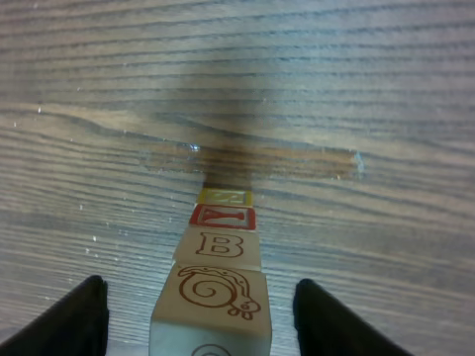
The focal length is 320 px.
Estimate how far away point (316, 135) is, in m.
0.182
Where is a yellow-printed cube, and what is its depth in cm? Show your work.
Location: (222, 197)
Edge pixels: (199, 195), (253, 198)
Apparent size = sqrt((253 - 199)**2 + (198 - 195)**2) = 54 px
Actual size ~ 3.0 cm
Distance = focal length * actual size / apparent size = 320 * 3.0 / 54 = 17.8 cm
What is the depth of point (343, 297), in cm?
20.2
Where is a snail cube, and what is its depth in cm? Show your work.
Location: (210, 320)
Edge pixels: (154, 309), (268, 309)
Apparent size = 268 - 154 = 114 px
Actual size ~ 3.0 cm
Distance = focal length * actual size / apparent size = 320 * 3.0 / 114 = 8.4 cm
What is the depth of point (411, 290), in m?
0.196
